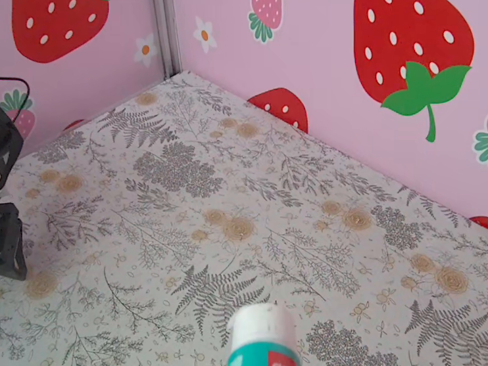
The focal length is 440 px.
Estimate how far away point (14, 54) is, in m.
0.694
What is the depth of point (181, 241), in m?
0.599
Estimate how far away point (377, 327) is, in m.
0.514
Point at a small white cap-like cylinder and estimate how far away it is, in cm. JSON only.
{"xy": [261, 322], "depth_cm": 10.9}
